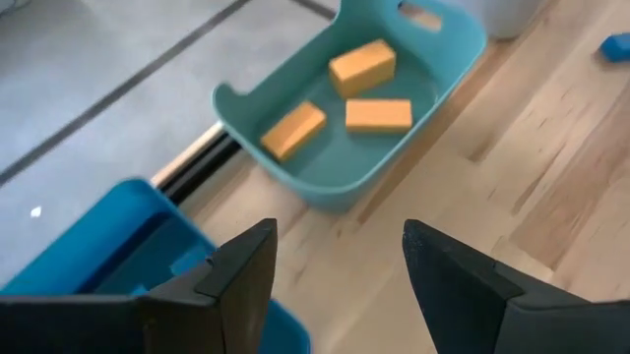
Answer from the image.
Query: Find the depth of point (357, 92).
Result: Maybe 324 millimeters.
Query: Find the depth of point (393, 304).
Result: Maybe 242 millimeters.
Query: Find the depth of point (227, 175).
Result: Maybe 307 millimeters.
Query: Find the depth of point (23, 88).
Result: Maybe 1610 millimeters.
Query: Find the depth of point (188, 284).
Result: Maybe 62 millimeters.
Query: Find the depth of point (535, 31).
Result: Maybe 350 millimeters.
